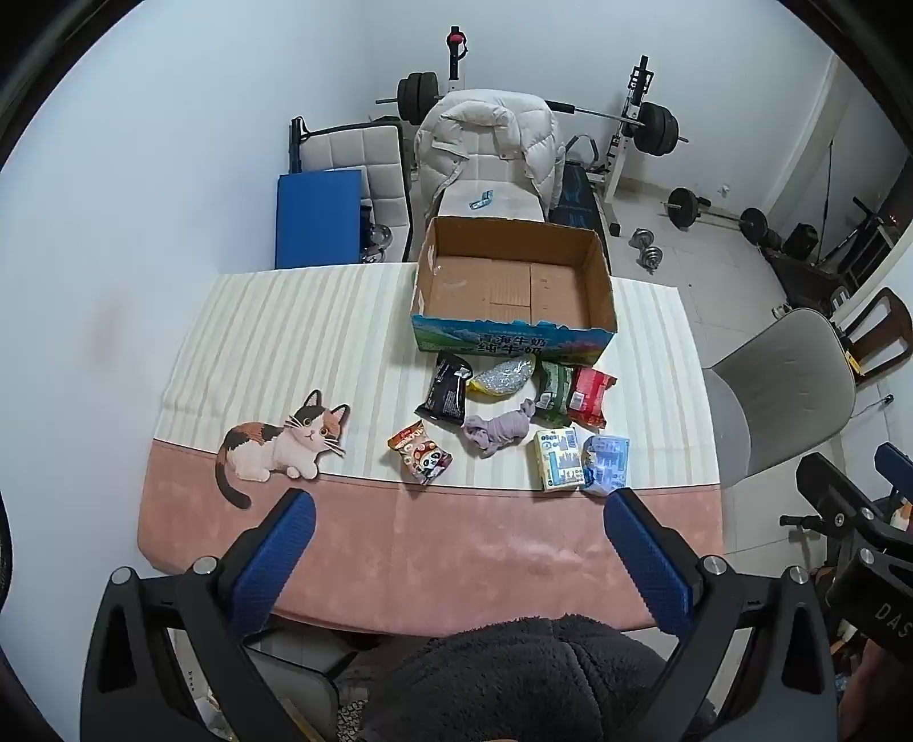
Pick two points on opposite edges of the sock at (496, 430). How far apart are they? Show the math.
Actual size: about 10.2 cm
Opposite edges: (469, 439), (531, 420)
Size in the image = sqrt((531 - 469)^2 + (439 - 420)^2) = 65 px
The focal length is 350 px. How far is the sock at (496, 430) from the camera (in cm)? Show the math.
Distance from the camera = focal length * actual size / size in the image = 350 * 10.2 / 65 = 54.9 cm
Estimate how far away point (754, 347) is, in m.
0.779
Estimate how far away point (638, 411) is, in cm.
57.9
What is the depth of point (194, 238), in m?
0.618
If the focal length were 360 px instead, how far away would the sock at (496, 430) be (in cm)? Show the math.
Distance from the camera = focal length * actual size / size in the image = 360 * 10.2 / 65 = 56.5 cm
